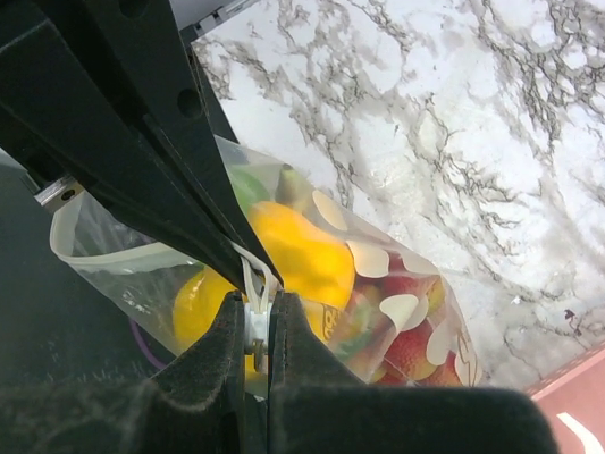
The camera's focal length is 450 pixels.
[request] camera to point (70, 162) distance pls
[A] 30 centimeters
[B] 14 centimeters
[reply] B
[request] Which of point (564, 361) and the yellow lemon-like fruit at (301, 253) is the camera farther from?
[A] point (564, 361)
[B] the yellow lemon-like fruit at (301, 253)
[reply] A
[request] Need depth of point (476, 245) from the camera.
[A] 14 centimeters
[B] 45 centimeters
[C] 25 centimeters
[reply] B
